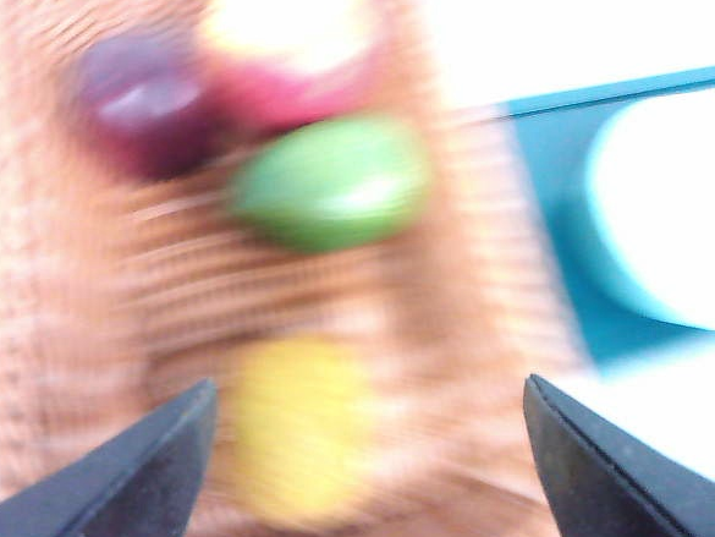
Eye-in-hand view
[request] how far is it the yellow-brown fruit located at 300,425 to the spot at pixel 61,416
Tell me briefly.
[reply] Straight line: 90 mm.
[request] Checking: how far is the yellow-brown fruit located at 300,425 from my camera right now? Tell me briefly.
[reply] It's about 206 mm away.
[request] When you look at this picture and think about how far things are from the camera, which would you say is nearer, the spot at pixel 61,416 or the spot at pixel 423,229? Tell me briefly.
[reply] The spot at pixel 61,416, it seems.
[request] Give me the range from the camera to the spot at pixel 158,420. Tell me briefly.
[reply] Somewhere near 103 mm.
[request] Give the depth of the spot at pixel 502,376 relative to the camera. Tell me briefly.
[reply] Roughly 224 mm.
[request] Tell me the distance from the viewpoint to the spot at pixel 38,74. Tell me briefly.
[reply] Somewhere near 255 mm.
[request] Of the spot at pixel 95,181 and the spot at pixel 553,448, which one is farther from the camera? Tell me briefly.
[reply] That's the spot at pixel 95,181.
